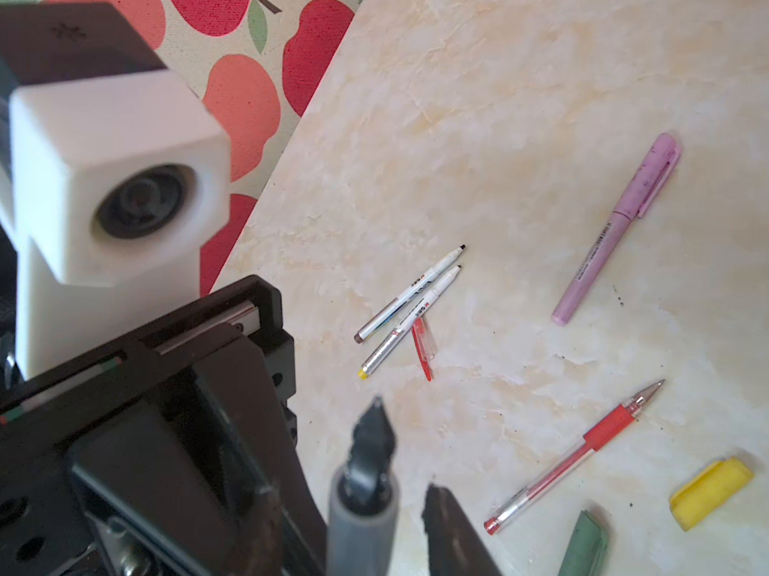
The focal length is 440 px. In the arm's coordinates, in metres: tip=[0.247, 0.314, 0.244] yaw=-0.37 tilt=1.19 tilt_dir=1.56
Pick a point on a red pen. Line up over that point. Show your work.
Red pen: at (576, 455)
Where the gripper would land: (628, 545)
Offset right in the picture ≈ -0.013 m
Offset up in the picture ≈ 0.043 m
Picture right, in the arm's axes = (cos(yaw), sin(yaw)) = (cos(-0.37), sin(-0.37)) = (0.932, -0.362)
Picture up, in the arm's axes = (-sin(yaw), cos(yaw)) = (0.362, 0.932)
Move = offset right * picture right + offset up * picture up = -0.013 * (0.932, -0.362) + 0.043 * (0.362, 0.932) = (0.003, 0.045) m
New position = tip + move = (0.247, 0.314) + (0.003, 0.045) = (0.250, 0.359) m
Distance to move = sqrt(0.003^2 + 0.045^2) = 0.045 m
Already lined up (within 0.02 m)? 0.045 >= 0.02, so no
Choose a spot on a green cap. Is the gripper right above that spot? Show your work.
Green cap: at (576, 568)
Where the gripper would land: (628, 545)
Offset right in the picture ≈ -0.026 m
Offset up in the picture ≈ -0.010 m
Picture right, in the arm's axes = (cos(yaw), sin(yaw)) = (cos(-0.37), sin(-0.37)) = (0.932, -0.362)
Picture up, in the arm's axes = (-sin(yaw), cos(yaw)) = (0.362, 0.932)
Move = offset right * picture right + offset up * picture up = -0.026 * (0.932, -0.362) + (-0.010) * (0.362, 0.932) = (-0.028, 0.000) m
New position = tip + move = (0.247, 0.314) + (-0.028, 0.000) = (0.219, 0.314) m
Distance to move = sqrt((-0.028)^2 + 0.000^2) = 0.028 m
Lined up (within 0.02 m)? 0.028 >= 0.02, so no
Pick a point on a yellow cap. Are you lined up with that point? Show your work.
Yellow cap: at (711, 492)
Where the gripper would land: (628, 545)
Offset right in the picture ≈ 0.046 m
Offset up in the picture ≈ 0.019 m
Picture right, in the arm's axes = (cos(yaw), sin(yaw)) = (cos(-0.37), sin(-0.37)) = (0.932, -0.362)
Picture up, in the arm's axes = (-sin(yaw), cos(yaw)) = (0.362, 0.932)
Move = offset right * picture right + offset up * picture up = 0.046 * (0.932, -0.362) + 0.019 * (0.362, 0.932) = (0.050, 0.001) m
New position = tip + move = (0.247, 0.314) + (0.050, 0.001) = (0.297, 0.315) m
Distance to move = sqrt(0.050^2 + 0.001^2) = 0.050 m
Lined up (within 0.02 m)? 0.050 >= 0.02, so no
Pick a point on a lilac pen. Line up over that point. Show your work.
Lilac pen: at (618, 225)
Where the gripper would land: (628, 545)
Offset right in the picture ≈ 0.051 m (measured in the arm's xy plane; from this camera angle, the point appears left of the landing spot)
Offset up in the picture ≈ 0.169 m
Picture right, in the arm's axes = (cos(yaw), sin(yaw)) = (cos(-0.37), sin(-0.37)) = (0.932, -0.362)
Picture up, in the arm's axes = (-sin(yaw), cos(yaw)) = (0.362, 0.932)
Move = offset right * picture right + offset up * picture up = 0.051 * (0.932, -0.362) + 0.169 * (0.362, 0.932) = (0.109, 0.139) m
New position = tip + move = (0.247, 0.314) + (0.109, 0.139) = (0.356, 0.453) m
Distance to move = sqrt(0.109^2 + 0.139^2) = 0.177 m
Already lined up (within 0.02 m)? 0.177 >= 0.02, so no
